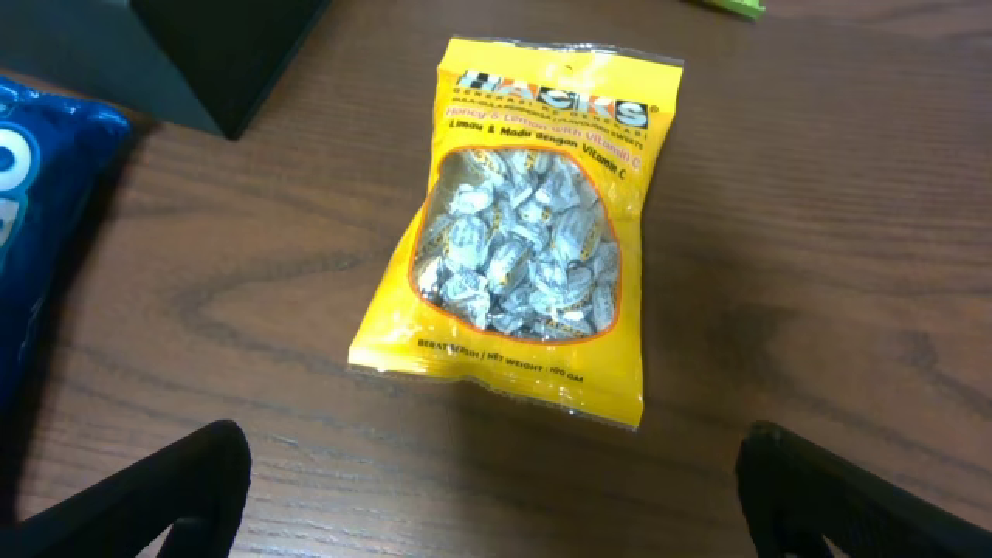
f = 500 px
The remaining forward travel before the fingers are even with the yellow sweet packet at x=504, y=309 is 9.2 centimetres.
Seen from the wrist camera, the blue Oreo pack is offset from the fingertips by 17.7 centimetres left.
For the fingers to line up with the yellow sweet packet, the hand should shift 0.4 centimetres right.
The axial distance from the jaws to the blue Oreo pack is 13.8 centimetres.
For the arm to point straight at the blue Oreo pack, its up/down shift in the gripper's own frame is 4.0 centimetres up.
